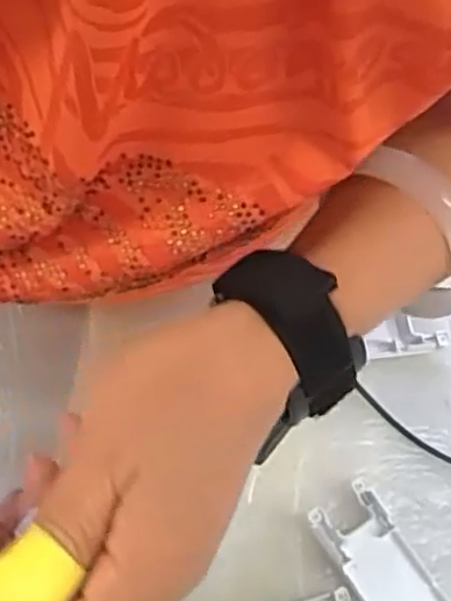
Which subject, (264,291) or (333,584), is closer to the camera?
(264,291)

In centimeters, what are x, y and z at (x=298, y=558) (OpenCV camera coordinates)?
(3.9, 13.7, 40.2)

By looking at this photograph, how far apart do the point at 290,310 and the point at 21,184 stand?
0.304 feet

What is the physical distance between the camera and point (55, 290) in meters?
0.263

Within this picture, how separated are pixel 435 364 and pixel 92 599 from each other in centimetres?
28.7

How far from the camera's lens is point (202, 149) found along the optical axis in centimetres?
23.5

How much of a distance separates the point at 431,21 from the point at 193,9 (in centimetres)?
6.0

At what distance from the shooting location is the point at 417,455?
0.430m

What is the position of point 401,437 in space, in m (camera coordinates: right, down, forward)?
(0.101, 0.078, 0.432)

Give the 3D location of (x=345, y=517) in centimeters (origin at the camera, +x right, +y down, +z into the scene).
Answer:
(6.5, 11.8, 41.0)

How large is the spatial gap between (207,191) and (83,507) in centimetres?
10.3

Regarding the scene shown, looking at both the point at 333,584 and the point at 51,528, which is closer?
the point at 51,528

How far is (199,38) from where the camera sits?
20.7 centimetres

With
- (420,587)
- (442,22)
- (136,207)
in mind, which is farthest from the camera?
(420,587)

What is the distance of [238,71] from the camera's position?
0.213 m

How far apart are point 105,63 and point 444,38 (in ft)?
0.281

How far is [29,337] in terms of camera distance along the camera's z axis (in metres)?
0.472

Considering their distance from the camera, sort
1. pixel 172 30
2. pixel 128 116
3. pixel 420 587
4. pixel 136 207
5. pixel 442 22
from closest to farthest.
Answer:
pixel 442 22, pixel 172 30, pixel 128 116, pixel 136 207, pixel 420 587

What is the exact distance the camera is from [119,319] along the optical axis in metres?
0.470

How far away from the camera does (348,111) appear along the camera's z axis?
218mm

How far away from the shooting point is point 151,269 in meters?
0.253

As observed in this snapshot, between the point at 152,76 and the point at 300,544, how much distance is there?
0.276 m

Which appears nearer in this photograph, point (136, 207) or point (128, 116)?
point (128, 116)
